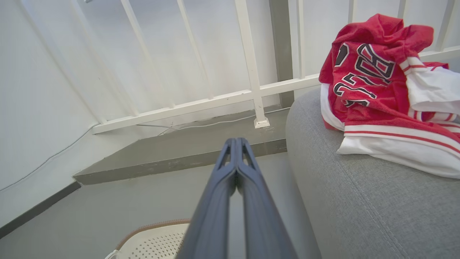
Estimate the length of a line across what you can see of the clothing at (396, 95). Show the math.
Physical span ~ 17.8 cm
Edges: (382, 158), (412, 25)
Apparent span = sqrt((412 - 382)**2 + (158 - 25)**2) = 136 px
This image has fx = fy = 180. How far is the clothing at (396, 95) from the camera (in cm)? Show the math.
Depth = focal length * physical span / apparent span = 180 * 17.8 / 136 = 23.6 cm
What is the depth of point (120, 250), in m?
0.440
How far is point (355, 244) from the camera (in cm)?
22.2
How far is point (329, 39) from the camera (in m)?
0.857
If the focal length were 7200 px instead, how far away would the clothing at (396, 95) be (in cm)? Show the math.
Depth = focal length * physical span / apparent span = 7200 * 17.8 / 136 = 942.4 cm
